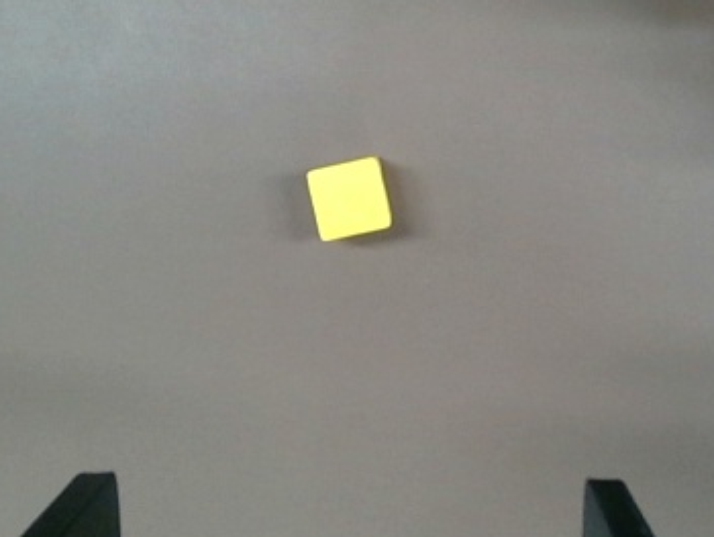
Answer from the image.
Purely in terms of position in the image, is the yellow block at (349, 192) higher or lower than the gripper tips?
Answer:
Higher.
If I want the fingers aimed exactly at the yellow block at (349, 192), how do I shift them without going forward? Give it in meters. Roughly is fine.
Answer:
0.03 m to the left and 0.03 m up.
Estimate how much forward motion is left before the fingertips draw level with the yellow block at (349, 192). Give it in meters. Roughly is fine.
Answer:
About 0.39 m.
